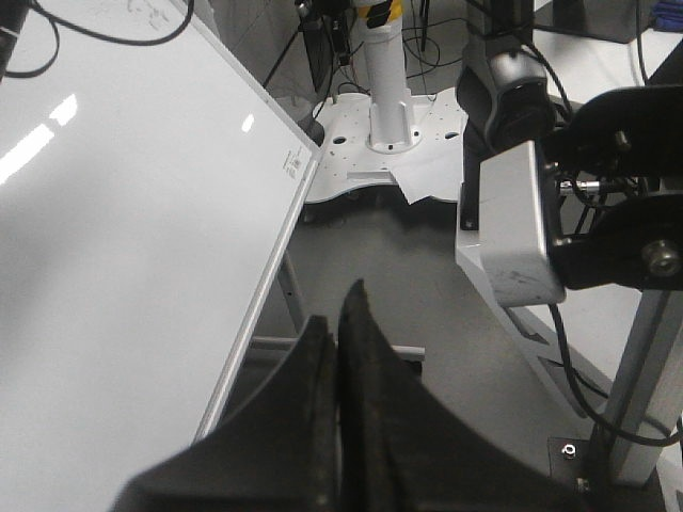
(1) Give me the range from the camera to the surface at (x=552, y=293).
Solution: approximately 7.9 inches
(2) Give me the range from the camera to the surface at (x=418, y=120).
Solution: approximately 80.5 inches
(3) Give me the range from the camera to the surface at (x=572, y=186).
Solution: approximately 19.4 inches
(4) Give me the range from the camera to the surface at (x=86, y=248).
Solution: approximately 19.2 inches
